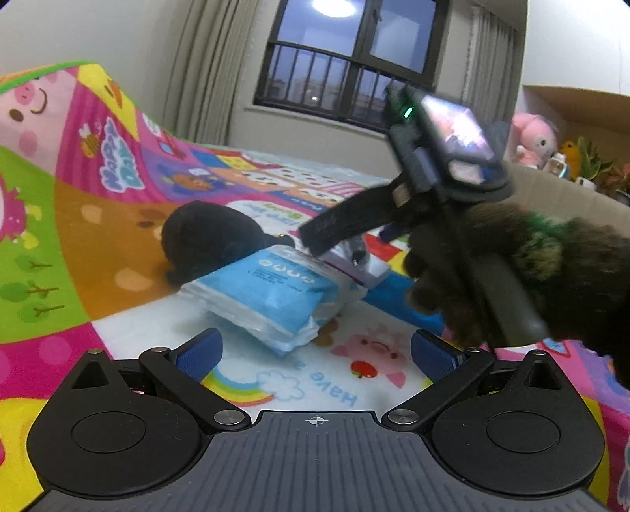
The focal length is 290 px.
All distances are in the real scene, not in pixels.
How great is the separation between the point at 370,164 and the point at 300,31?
1.21 m

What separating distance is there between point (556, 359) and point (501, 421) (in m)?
0.29

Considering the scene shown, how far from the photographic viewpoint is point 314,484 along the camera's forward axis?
0.134ft

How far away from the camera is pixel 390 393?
0.545ft

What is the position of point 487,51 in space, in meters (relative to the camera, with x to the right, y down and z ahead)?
(1.483, -1.779, 1.752)

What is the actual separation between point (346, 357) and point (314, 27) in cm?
241.6

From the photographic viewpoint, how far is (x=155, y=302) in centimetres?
19.6

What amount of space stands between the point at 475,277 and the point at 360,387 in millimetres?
94

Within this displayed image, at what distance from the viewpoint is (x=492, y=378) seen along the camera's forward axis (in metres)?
0.08

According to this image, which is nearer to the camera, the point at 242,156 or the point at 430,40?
the point at 242,156

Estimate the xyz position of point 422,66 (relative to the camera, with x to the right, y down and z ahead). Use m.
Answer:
(0.905, -1.604, 2.003)

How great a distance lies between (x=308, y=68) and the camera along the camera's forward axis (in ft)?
6.24

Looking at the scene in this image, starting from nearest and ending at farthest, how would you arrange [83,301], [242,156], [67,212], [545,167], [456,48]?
[83,301], [67,212], [242,156], [545,167], [456,48]

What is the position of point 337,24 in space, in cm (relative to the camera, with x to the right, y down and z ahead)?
(17.0, -182.0, 178.5)

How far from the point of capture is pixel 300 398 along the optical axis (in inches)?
5.91

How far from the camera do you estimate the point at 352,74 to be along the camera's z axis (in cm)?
196.0

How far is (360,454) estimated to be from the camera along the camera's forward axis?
0.159 feet

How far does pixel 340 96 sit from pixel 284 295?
2.24 meters

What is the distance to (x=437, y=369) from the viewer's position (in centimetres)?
10.5

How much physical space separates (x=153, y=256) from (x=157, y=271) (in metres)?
0.03

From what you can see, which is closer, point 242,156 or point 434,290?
point 434,290

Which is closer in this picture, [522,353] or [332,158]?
[522,353]

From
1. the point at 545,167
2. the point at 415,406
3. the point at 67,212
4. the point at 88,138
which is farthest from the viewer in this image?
the point at 545,167
